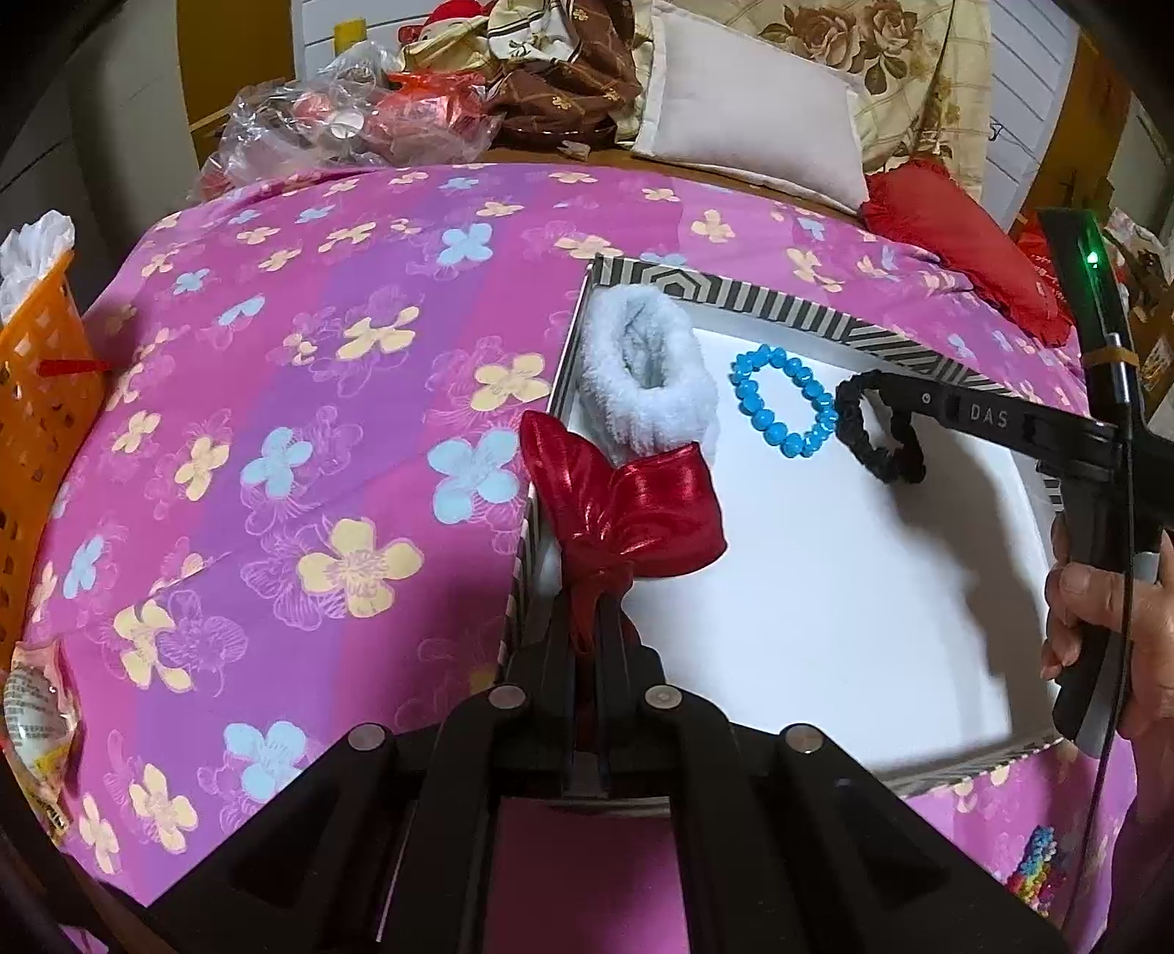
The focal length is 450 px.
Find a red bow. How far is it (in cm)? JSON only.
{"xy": [646, 518], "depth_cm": 13.1}
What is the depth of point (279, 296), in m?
0.234
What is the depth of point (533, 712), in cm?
7.7
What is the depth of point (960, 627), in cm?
15.5
